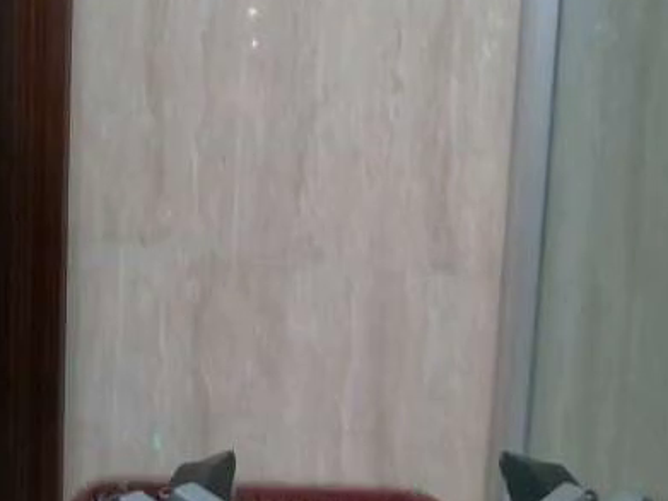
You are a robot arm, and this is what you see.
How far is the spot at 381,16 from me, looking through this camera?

64.4 cm

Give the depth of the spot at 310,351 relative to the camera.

64.1 cm

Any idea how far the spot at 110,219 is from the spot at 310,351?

24.8 cm

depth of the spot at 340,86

64.0 cm

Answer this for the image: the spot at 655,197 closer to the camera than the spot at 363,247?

yep

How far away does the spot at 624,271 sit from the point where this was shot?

49.3 cm

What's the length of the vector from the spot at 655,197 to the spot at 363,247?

30.0 cm

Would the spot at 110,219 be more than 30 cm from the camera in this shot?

yep

